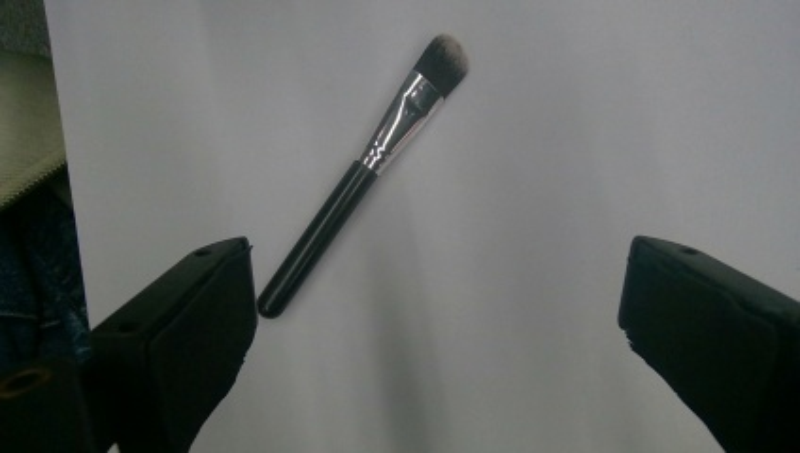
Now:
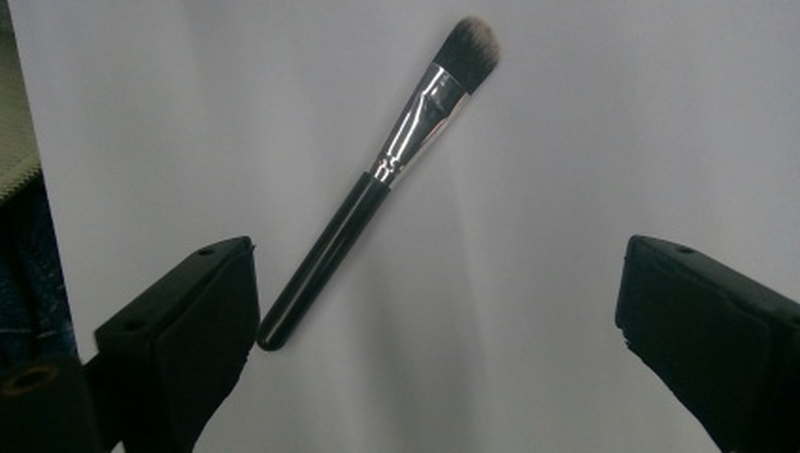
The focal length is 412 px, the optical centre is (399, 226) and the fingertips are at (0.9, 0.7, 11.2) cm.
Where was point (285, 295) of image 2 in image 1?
[285, 264]
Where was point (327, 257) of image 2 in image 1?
[322, 233]
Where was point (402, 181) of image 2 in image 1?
[387, 169]
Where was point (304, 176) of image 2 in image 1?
[302, 165]
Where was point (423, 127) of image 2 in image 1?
[405, 123]
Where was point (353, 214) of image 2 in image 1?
[344, 196]
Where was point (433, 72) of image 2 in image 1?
[413, 78]
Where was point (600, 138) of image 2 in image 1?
[557, 136]
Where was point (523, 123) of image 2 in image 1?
[490, 122]
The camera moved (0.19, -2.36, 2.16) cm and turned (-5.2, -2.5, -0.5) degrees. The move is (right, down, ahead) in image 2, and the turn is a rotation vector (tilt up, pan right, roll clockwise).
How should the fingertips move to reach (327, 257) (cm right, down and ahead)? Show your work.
In image 1: (322, 233)
Lens distortion: small
Corrected for the turn = (322, 233) rotated by (5.2, 2.5, 0.5) degrees = (340, 195)
Shift in y = 195 - 257 = -62 px
Pixels from centre = 195 - 226 = -31 px
Depth = (focal length · move down - pixels from centre · move ahead) / shift = (412 · (-2.36) - (-31) · 2.16) / (-62) = (-972.32 - (-66.96)) / (-62) = -905.36 / (-62) = 14.6 cm
Right of the camera = (x - centre x) · depth / focal length = (327 - 399) · 14.6 / 412 = -2.6 cm
Down from the camera = (y - centre y) · depth / focal length = (257 - 226) · 14.6 / 412 = 1.1 cm
From the fingertips = (right, down, depth) - fingertips = (-2.6, 1.1, 14.6) - (0.9, 0.7, 11.2) = (-3.5, 0.4, 3.4) cm
Would closing now pinch that exact spot? no
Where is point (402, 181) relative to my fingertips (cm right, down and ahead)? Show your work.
In image 1: (387, 169)
Lens distortion: small
Corrected for the turn = (387, 169) rotated by (5.2, 2.5, 0.5) degrees = (406, 130)
Shift in y = 130 - 181 = -51 px
Pixels from centre = 130 - 226 = -96 px
Depth = (focal length · move down - pixels from centre · move ahead) / shift = (412 · (-2.36) - (-96) · 2.16) / (-51) = (-972.32 - (-207.36)) / (-51) = -764.96 / (-51) = 15.0 cm
Right of the camera = (x - centre x) · depth / focal length = (402 - 399) · 15.0 / 412 = 0.1 cm
Down from the camera = (y - centre y) · depth / focal length = (181 - 226) · 15.0 / 412 = -1.6 cm
From the fingertips = (right, down, depth) - fingertips = (0.1, -1.6, 15.0) - (0.9, 0.7, 11.2) = (-0.8, -2.3, 3.8) cm
Would closing now pinch that exact spot? no
